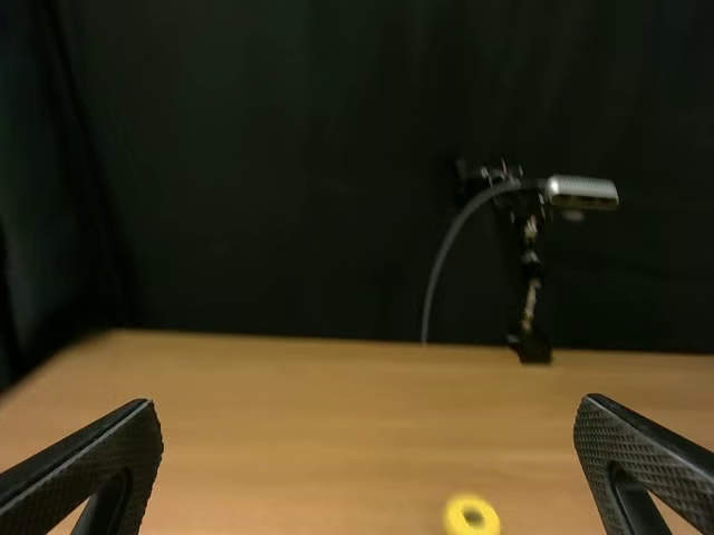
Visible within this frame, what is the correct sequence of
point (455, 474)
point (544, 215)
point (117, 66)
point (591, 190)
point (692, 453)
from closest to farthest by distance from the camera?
1. point (692, 453)
2. point (455, 474)
3. point (591, 190)
4. point (544, 215)
5. point (117, 66)

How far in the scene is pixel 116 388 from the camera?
0.551 m

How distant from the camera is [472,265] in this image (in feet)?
2.436

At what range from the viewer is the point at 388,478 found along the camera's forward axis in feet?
1.409

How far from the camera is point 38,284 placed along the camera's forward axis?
61.4 centimetres

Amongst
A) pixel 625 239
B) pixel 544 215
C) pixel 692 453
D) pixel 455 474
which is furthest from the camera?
pixel 625 239

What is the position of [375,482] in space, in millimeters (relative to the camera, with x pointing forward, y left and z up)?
(426, -14, -213)

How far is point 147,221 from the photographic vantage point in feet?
2.364

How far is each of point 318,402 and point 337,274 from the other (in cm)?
25.6

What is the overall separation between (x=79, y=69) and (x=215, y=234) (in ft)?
1.020

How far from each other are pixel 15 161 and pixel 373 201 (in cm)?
49.7

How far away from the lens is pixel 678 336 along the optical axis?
31.21 inches

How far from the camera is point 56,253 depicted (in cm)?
63.9

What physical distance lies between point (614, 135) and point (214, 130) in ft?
2.069

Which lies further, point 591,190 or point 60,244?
point 60,244

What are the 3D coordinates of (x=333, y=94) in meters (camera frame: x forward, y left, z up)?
(0.657, 0.042, 0.258)

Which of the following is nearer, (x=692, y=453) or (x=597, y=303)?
(x=692, y=453)

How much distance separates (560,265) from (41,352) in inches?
32.85

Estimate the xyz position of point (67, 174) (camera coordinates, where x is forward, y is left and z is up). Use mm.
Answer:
(664, 450, 140)

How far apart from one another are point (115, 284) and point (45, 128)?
26.3cm

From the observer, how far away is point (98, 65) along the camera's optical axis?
642mm

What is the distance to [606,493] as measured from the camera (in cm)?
7.1

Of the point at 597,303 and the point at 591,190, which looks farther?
the point at 597,303
